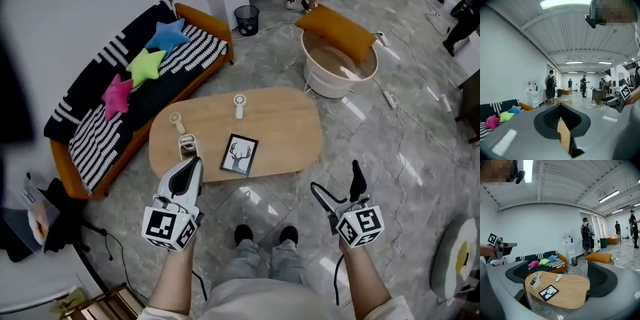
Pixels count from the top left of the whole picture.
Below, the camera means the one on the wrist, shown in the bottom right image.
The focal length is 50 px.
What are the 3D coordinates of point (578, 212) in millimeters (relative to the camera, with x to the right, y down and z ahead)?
(1086, -1555, 2415)

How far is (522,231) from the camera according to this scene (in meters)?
1.39

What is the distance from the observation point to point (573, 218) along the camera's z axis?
2231 millimetres

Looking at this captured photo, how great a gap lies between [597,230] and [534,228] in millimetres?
4221

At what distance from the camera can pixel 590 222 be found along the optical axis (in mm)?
3008

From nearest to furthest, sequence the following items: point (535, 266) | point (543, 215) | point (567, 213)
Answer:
point (535, 266), point (543, 215), point (567, 213)

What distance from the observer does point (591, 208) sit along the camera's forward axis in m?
2.70

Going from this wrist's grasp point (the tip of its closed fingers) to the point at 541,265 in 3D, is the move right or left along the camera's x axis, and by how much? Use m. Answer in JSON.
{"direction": "left", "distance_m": 0.491}

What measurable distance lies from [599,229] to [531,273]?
17.532 ft

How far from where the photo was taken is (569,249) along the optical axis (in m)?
1.73

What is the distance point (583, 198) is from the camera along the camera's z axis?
1.65 metres

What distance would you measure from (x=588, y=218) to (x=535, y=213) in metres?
3.30

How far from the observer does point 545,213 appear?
1723mm

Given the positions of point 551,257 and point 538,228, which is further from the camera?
point 538,228

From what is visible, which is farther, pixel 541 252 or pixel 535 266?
pixel 541 252

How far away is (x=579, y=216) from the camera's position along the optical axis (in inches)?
94.92

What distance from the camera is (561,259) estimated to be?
1337 mm

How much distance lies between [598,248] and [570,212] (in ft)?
8.02

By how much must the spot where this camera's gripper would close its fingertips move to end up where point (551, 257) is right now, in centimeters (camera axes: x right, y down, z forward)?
(-24.4, 50.6, 128.7)

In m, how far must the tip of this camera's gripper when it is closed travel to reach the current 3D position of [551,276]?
0.82

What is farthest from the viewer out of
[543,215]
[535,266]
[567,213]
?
[567,213]

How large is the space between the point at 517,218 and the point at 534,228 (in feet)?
2.81

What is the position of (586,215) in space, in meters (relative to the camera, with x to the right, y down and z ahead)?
(1.851, -1.634, 2.870)

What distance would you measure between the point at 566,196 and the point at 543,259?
2.71 m

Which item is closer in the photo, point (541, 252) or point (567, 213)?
point (541, 252)

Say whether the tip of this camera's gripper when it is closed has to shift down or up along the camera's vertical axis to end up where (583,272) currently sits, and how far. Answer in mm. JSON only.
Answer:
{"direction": "down", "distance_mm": 890}

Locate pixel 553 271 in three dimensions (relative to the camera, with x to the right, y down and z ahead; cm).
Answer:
(-14.1, 79.2, 105.2)
